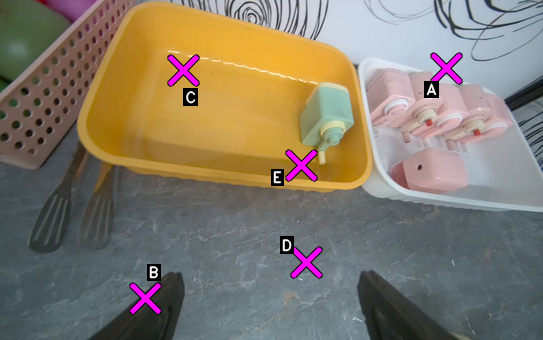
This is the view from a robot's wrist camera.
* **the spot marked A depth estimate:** 0.481 m
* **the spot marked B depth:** 0.074 m
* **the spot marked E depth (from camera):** 0.314 m
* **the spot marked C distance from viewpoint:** 0.325 m
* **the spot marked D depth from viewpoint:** 0.267 m
